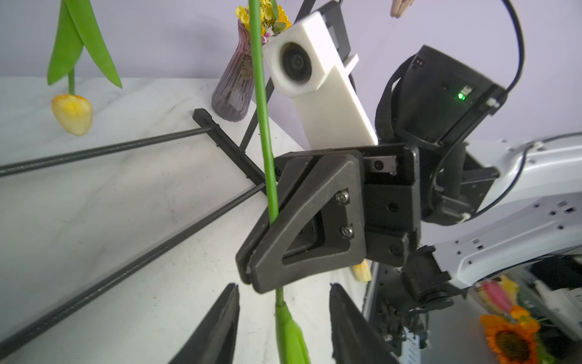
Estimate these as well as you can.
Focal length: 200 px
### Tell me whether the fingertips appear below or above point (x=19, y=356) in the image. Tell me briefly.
In the image, the fingertips are above point (x=19, y=356).

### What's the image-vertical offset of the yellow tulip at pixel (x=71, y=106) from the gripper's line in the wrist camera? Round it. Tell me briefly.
Should be 4 cm up.

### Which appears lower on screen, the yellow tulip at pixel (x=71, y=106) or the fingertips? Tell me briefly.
The fingertips are lower in the 2D image.

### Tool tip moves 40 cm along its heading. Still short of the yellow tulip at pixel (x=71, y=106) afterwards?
No.

